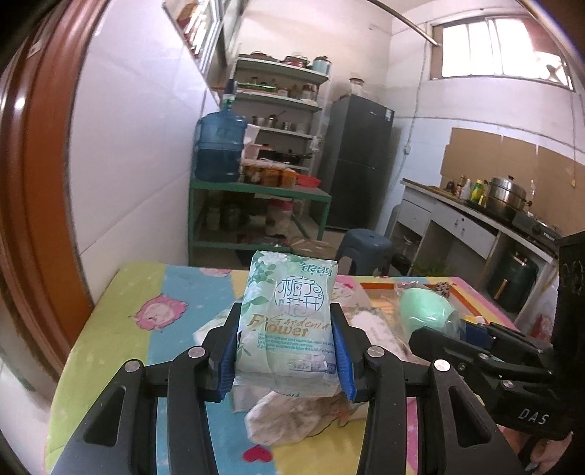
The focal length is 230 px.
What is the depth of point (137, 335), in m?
0.24
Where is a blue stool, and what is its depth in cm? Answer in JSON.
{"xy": [370, 253], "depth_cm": 117.4}
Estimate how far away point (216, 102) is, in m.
1.47
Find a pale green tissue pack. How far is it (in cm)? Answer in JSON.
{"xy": [285, 353], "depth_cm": 9.0}
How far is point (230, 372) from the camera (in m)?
0.08
